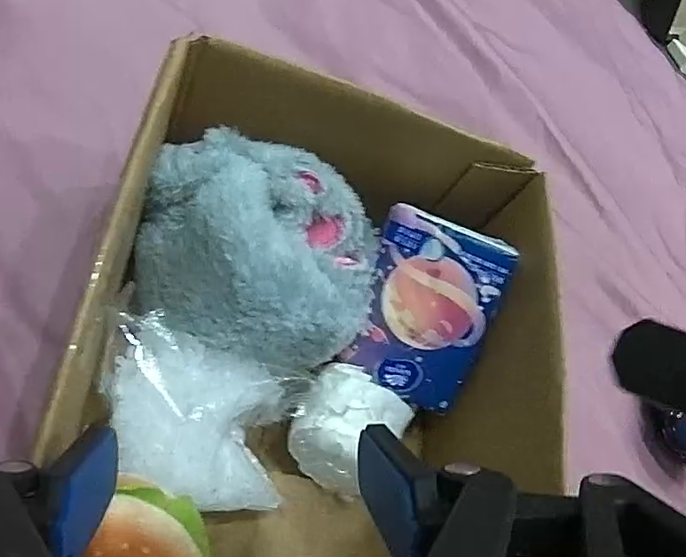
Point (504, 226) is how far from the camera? around 26.2cm
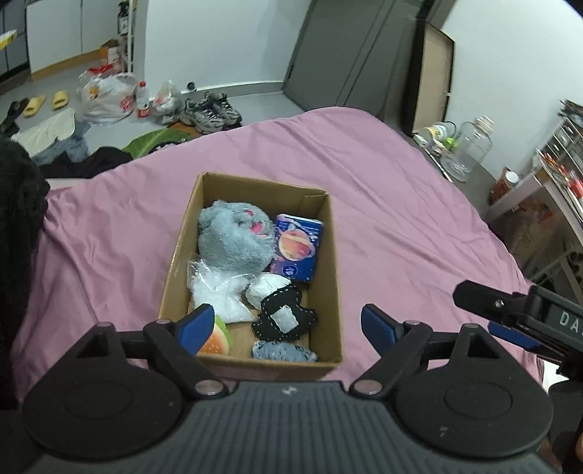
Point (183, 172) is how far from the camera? around 38.6cm
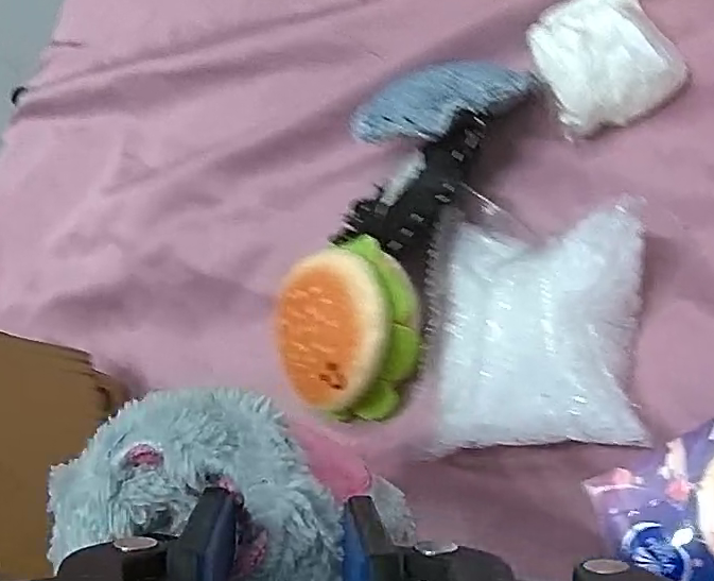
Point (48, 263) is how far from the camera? around 43.5cm
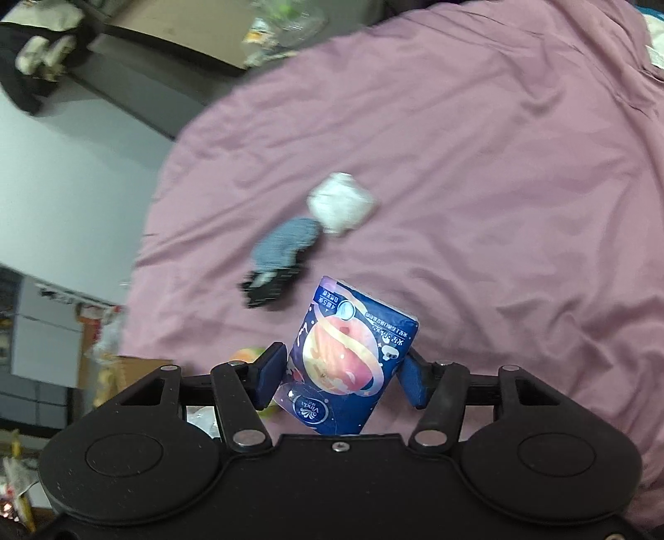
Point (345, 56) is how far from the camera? around 31.0cm
